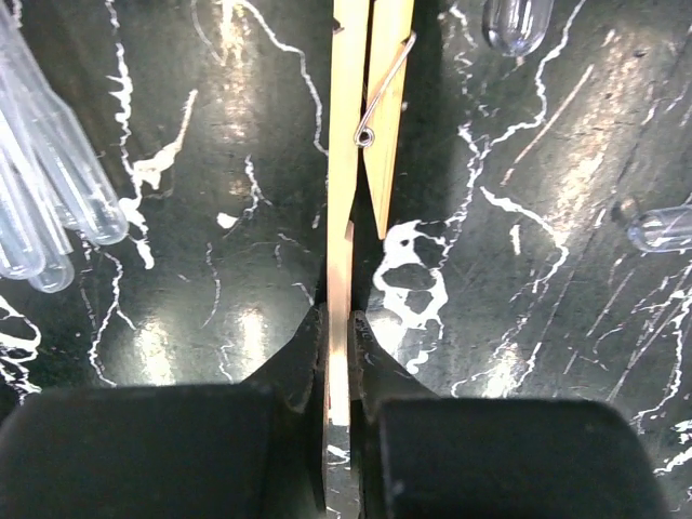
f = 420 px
**Question:** What distance separates pixel (467,354) from the camera?
**Answer:** 0.159 meters.

**Question:** Say which is more distant from the camera: pixel (576,331) or pixel (588,116).
**Answer:** Pixel (576,331).

**Question:** please estimate depth for pixel (391,346)
**Answer:** 0.105 meters.

